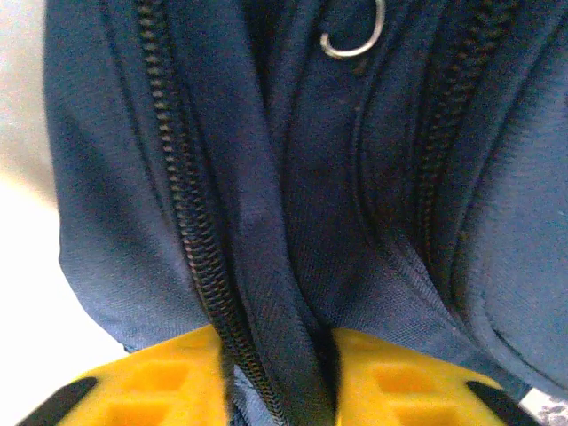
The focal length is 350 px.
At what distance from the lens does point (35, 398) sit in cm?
12.9

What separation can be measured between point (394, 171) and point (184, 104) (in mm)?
50

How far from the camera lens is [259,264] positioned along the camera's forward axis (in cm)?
7.5

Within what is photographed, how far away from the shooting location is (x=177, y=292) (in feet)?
0.292

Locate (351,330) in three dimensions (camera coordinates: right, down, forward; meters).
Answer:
(0.018, 0.028, 0.086)

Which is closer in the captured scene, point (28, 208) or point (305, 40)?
point (305, 40)

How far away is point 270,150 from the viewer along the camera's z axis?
7.5 centimetres

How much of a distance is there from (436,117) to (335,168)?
0.024 m

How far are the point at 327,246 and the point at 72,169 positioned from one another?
0.064 meters

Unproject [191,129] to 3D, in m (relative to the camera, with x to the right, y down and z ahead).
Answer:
(-0.018, -0.018, 0.072)

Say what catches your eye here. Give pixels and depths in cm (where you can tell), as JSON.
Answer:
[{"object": "zipper", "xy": [186, 240], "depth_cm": 7.6}, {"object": "small metal ring", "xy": [355, 40]}]

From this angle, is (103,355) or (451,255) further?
(103,355)

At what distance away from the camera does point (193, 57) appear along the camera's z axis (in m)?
0.069

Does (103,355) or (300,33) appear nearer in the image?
(300,33)

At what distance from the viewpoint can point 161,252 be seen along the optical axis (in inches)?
3.32

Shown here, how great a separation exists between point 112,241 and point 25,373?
0.081 meters

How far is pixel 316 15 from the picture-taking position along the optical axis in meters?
0.069

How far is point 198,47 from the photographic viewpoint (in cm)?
6.8
